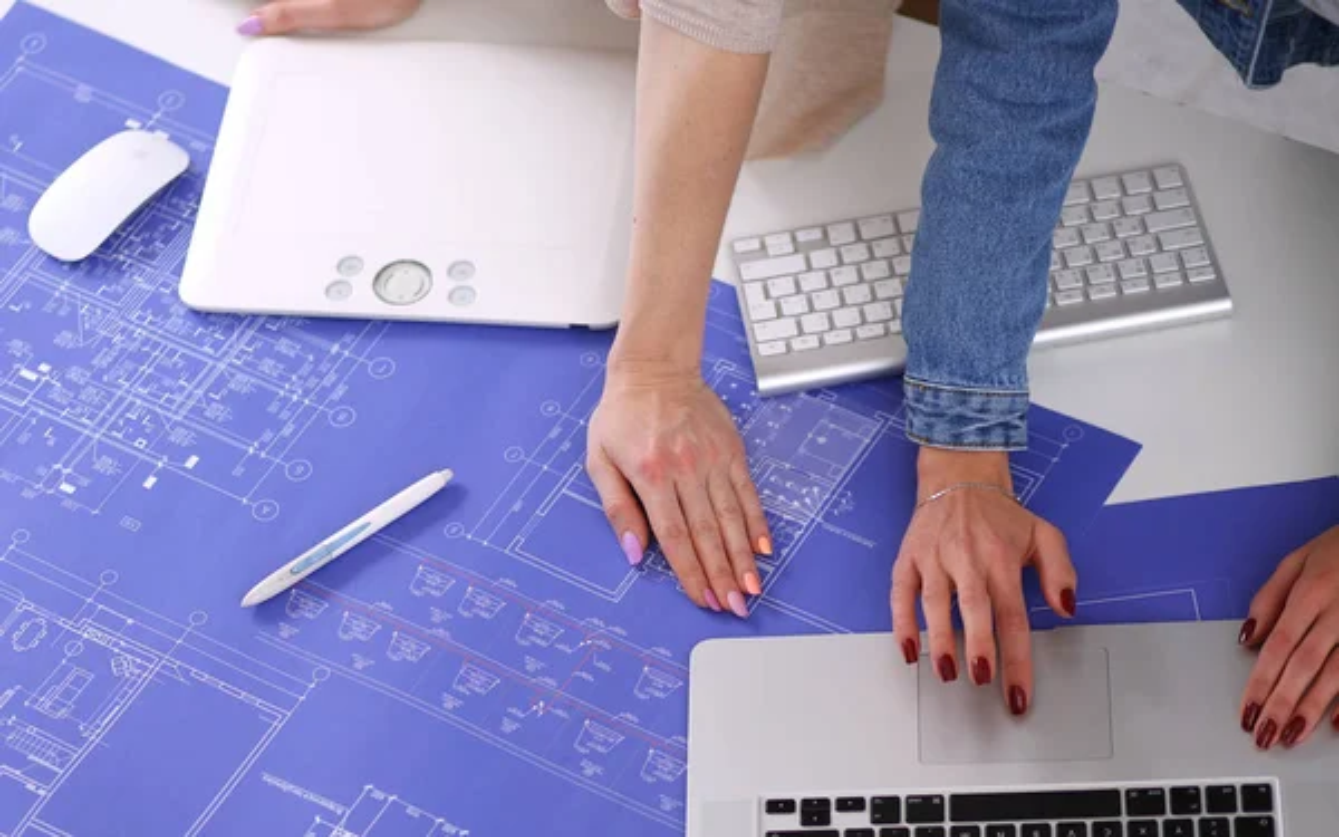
Q1. Tell me how wide the white computer mouse is. Use centimetres. Return JSON.
A1. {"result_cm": 5}

Q2. Give me the range from the camera to the white stylus pen. Use centimetres. Return JSON.
A2. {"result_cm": 159}

Q3. The keyboard key at (x=1034, y=804): how long (centimetres)? Return JSON.
A3. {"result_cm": 9}

Q4. Can you see whether the white computer mouse or the keyboard key at (x=1034, y=804) is farther from the camera? Return JSON.
A4. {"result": "white computer mouse"}

Q5. Report the longest visible dimension of the white graphics tablet. Use centimetres. Return JSON.
A5. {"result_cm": 26}

